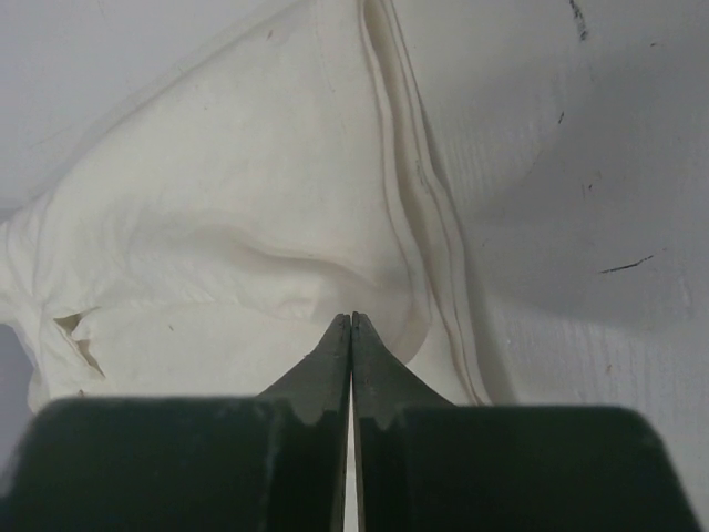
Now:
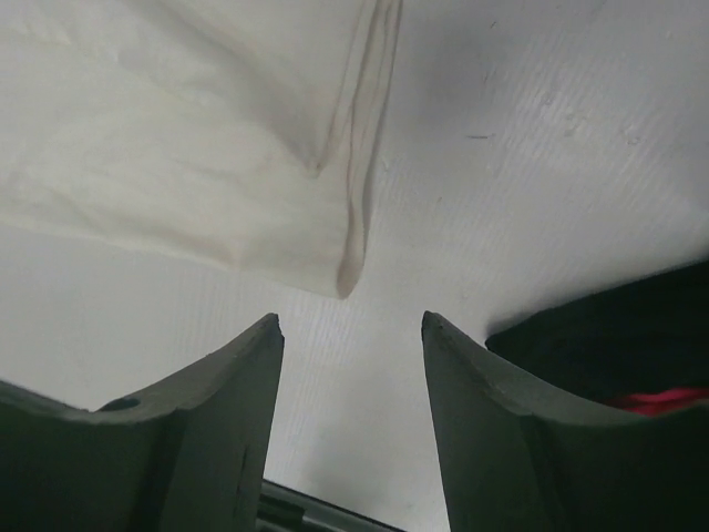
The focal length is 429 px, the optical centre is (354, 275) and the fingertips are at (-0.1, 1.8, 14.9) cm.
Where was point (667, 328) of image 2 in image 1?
out of view
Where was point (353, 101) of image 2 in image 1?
[429, 277]
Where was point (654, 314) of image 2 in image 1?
out of view
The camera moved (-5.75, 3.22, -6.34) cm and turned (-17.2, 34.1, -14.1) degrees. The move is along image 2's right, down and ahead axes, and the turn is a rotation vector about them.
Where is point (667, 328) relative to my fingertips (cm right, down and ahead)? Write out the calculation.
Match in image 1: out of view, so can't triangulate
Depth: about 21.0 cm
Right of the camera: about 15.6 cm
Down from the camera: about 2.6 cm
From the fingertips = (right, down, depth) - fingertips = (15.6, 2.6, 21.0) - (-0.1, 1.8, 14.9) = (15.7, 0.8, 6.1) cm
If I closed now, would that point be between the fingertips? no
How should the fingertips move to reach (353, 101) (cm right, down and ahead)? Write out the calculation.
Match in image 1: (429, 277)
Lens distortion: small
Without the rotation = (429, 277) rotated by (17.2, -34.1, 14.1) degrees = (174, 122)
Parallax in x = 174 - 353 = -179 px
Pixels from centre = 174 - 354 = -180 px
Depth = (focal length * move right - pixels from centre * move ahead) / parallax = (429 * (-5.75) - (-180) * (-6.34)) / (-179) = (-2466.75 - 1141.2) / (-179) = -3607.95 / (-179) = 20.2 cm
Right of the camera = (x - centre x) * depth / focal length = (353 - 354) * 20.2 / 429 = 0.0 cm
Down from the camera = (y - centre y) * depth / focal length = (101 - 275) * 20.2 / 429 = -8.2 cm
From the fingertips = (right, down, depth) - fingertips = (0.0, -8.2, 20.2) - (-0.1, 1.8, 14.9) = (0.1, -10.0, 5.3) cm
If I closed now, would that point be between the fingertips? no
